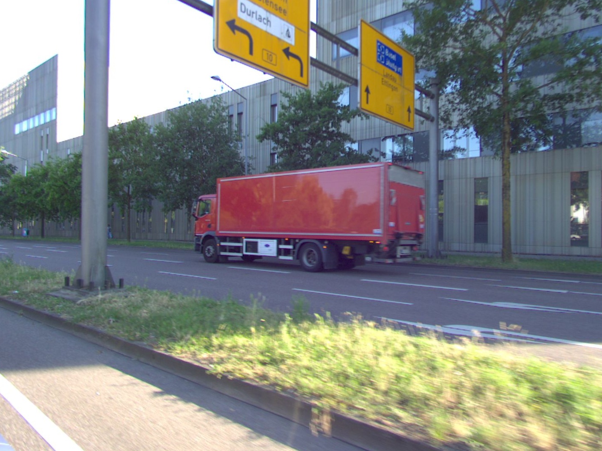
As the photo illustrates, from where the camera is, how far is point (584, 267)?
47.7 ft

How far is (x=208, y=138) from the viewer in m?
30.4

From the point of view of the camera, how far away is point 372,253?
13.3 meters

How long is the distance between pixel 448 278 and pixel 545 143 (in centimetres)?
1334

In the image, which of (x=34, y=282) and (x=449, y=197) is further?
(x=449, y=197)

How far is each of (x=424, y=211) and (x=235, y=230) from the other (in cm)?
768

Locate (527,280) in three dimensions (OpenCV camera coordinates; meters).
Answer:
(6.94, 1.64, 12.75)

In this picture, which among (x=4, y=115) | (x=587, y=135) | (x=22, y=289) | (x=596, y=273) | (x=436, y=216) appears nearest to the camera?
(x=22, y=289)

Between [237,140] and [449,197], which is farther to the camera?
[237,140]

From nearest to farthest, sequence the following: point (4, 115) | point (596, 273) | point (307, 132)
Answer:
point (596, 273), point (307, 132), point (4, 115)

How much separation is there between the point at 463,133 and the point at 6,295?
18.8 meters

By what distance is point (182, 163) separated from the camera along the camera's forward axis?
1080 inches

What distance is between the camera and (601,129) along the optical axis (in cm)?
2010

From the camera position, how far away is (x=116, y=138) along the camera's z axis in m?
34.5

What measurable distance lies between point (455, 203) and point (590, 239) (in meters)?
11.5

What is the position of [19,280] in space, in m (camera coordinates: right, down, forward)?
(-6.17, 1.18, 9.50)

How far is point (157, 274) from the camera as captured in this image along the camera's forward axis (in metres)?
13.4

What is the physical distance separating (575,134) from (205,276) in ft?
63.5

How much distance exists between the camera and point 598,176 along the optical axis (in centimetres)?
2006

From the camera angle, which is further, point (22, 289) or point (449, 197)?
point (449, 197)

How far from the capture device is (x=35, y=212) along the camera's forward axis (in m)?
48.3

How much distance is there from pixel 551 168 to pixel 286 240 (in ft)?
49.7

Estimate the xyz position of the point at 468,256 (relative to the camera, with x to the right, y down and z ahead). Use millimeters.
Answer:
(8304, 1490, 20705)
